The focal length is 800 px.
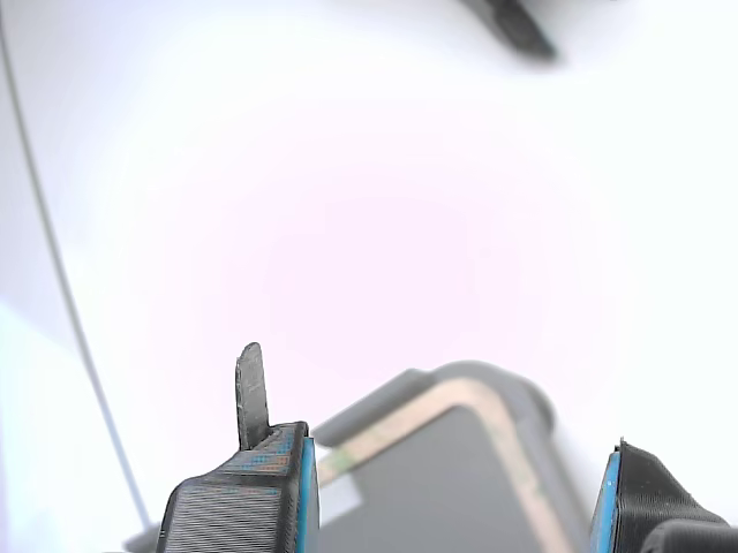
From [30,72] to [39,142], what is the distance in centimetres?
8.1

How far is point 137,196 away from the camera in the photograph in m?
0.502

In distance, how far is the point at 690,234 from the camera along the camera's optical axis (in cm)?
35.4

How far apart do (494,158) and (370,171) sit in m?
0.070

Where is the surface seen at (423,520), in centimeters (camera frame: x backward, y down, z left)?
(-32.7, 9.6, -1.8)

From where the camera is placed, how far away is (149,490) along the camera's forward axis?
1.497ft

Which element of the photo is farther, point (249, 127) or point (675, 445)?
point (249, 127)

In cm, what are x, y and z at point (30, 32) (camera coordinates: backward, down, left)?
(-60.2, -23.5, 31.4)

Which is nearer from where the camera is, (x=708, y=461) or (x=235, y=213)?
(x=708, y=461)

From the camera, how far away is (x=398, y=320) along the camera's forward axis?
40.9 cm

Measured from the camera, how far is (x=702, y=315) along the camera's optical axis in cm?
34.6

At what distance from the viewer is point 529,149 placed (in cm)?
39.5

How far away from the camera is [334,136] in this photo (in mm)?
445

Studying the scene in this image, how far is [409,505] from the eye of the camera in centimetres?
33.1

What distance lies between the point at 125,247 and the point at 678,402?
1.159 ft

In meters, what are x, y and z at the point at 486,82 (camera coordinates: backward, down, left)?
(-0.412, -0.114, -0.056)

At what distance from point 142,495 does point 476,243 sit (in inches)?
10.00

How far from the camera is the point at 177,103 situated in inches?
19.77

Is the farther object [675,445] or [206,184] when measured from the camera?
[206,184]

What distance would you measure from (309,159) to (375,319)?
104 mm

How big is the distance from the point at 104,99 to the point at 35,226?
0.358 ft
